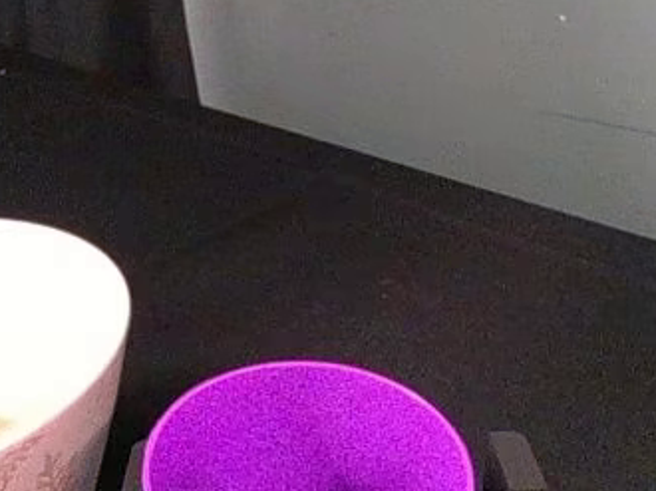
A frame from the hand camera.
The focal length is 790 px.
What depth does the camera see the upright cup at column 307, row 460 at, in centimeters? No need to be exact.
Approx. 17 cm
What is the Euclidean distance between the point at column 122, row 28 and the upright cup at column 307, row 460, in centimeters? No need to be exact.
Approx. 82 cm
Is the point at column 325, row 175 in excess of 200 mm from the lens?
Yes
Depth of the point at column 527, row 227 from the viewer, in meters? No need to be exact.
Approx. 0.42 m
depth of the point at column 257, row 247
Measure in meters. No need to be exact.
Approx. 0.40 m
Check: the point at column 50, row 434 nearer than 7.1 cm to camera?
No
